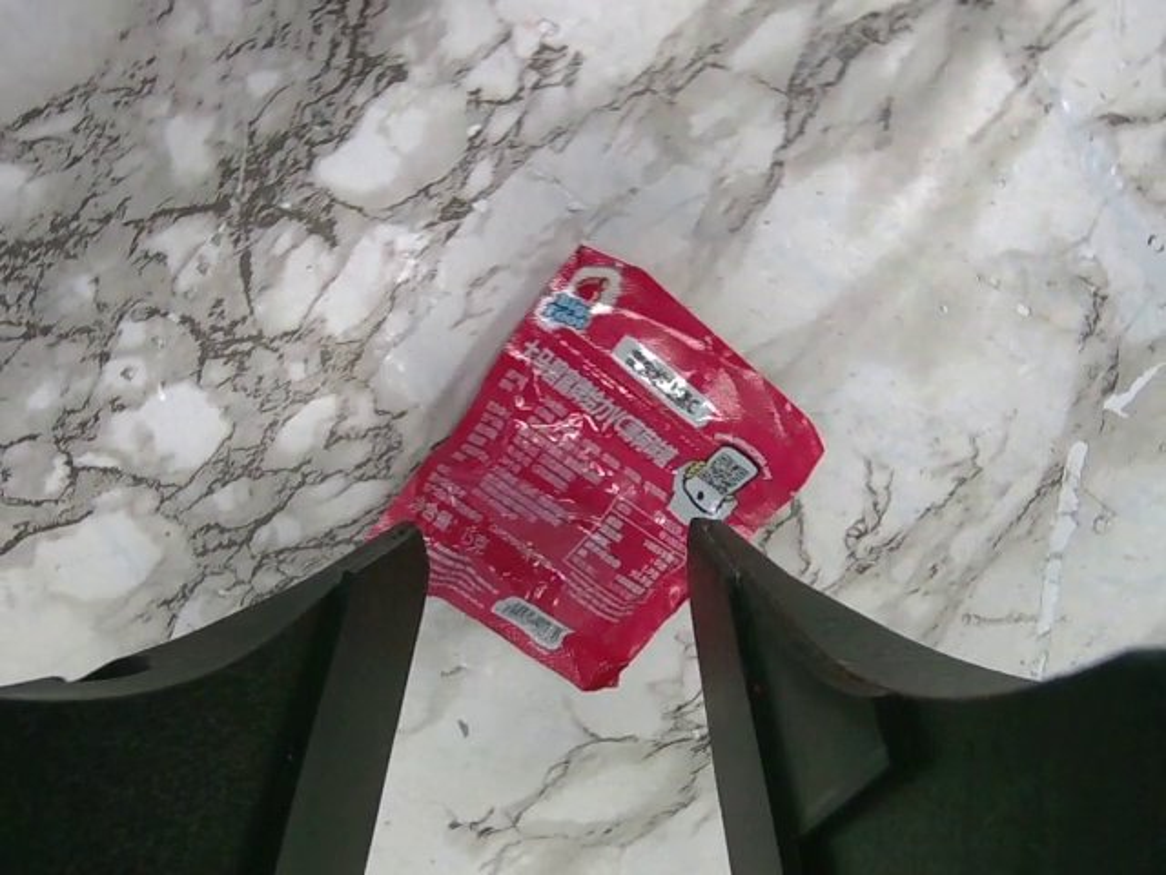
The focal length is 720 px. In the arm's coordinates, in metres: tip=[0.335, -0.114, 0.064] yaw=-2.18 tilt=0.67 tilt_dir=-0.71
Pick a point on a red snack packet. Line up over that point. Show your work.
Red snack packet: at (616, 427)
Where the gripper would land: (549, 487)
Error right in the picture: about 0.017 m
Error up in the picture: about 0.016 m
Picture right, in the arm's axes = (cos(yaw), sin(yaw)) = (cos(-2.18), sin(-2.18)) = (-0.572, -0.820)
Picture up, in the arm's axes = (-sin(yaw), cos(yaw)) = (0.820, -0.572)
Move = error right * picture right + error up * picture up = 0.017 * (-0.572, -0.820) + 0.016 * (0.820, -0.572) = (0.003, -0.023) m
New position = tip + move = (0.335, -0.114) + (0.003, -0.023) = (0.338, -0.137) m
Length of the move = sqrt(0.003^2 + (-0.023)^2) = 0.023 m
Lined up already (within 0.02 m)? 0.023 >= 0.02, so no
